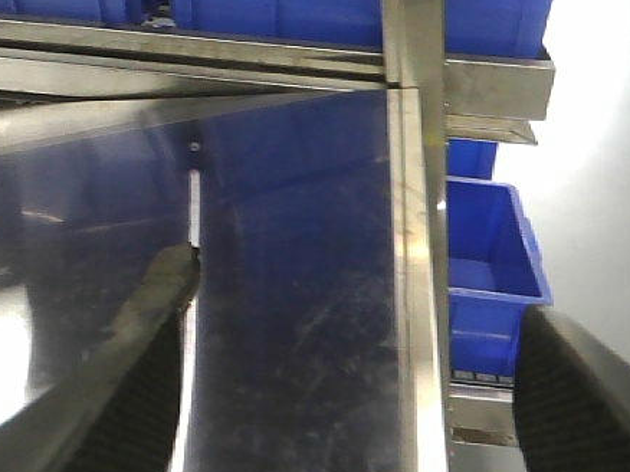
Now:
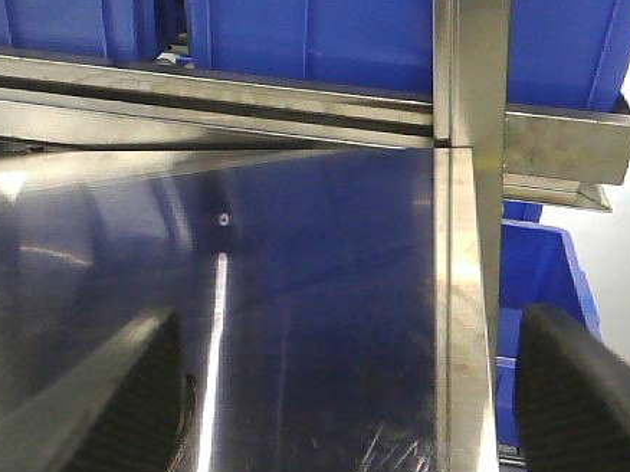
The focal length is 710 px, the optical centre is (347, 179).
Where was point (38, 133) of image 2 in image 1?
[42, 87]
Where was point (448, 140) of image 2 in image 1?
[397, 83]
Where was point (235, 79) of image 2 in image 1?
[214, 37]
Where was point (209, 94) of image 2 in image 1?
[192, 50]
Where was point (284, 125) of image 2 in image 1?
[258, 75]
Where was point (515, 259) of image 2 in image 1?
[469, 214]
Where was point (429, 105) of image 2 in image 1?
[380, 55]
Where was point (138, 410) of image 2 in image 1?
on the gripper
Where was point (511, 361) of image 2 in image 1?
[464, 291]
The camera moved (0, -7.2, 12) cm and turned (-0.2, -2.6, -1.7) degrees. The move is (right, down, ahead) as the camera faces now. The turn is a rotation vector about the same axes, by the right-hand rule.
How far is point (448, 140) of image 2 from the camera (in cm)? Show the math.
Same point in image 1: (397, 83)
Lens distortion: small
Corrected for the turn = (397, 83) rotated by (0.2, 2.6, 1.7) degrees = (432, 82)
Disparity in y = 82 - 140 = -58 px
Pixels from centre = 82 - 179 = -97 px
Depth = (focal length * move down - pixels from centre * move ahead) / disparity = (710 * (-7.2) - (-97) * 12) / (-58) = (-5112 - (-1164)) / (-58) = -3948 / (-58) = 68.1 cm
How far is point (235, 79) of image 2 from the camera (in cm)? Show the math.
Same point in image 1: (214, 37)
Lens distortion: small
Corrected for the turn = (214, 37) rotated by (0.2, 2.6, 1.7) degrees = (251, 32)
Disparity in y = 32 - 79 = -47 px
Pixels from centre = 32 - 179 = -147 px
Depth = (focal length * move down - pixels from centre * move ahead) / disparity = (710 * (-7.2) - (-147) * 12) / (-47) = (-5112 - (-1764)) / (-47) = -3348 / (-47) = 71.2 cm
